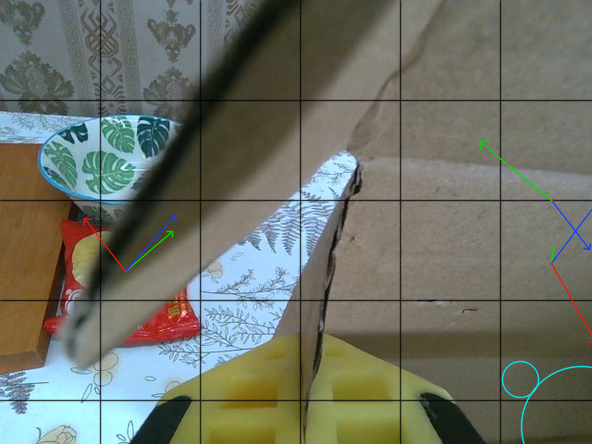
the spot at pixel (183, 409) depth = 60 millimetres
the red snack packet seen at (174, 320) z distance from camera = 226 millimetres
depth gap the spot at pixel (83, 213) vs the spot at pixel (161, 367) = 64 millimetres
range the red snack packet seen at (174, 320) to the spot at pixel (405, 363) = 140 millimetres
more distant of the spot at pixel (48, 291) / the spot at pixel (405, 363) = The spot at pixel (48, 291)
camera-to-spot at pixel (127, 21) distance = 367 millimetres
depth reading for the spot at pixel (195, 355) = 220 millimetres
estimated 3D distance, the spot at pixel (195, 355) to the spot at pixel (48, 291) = 96 millimetres
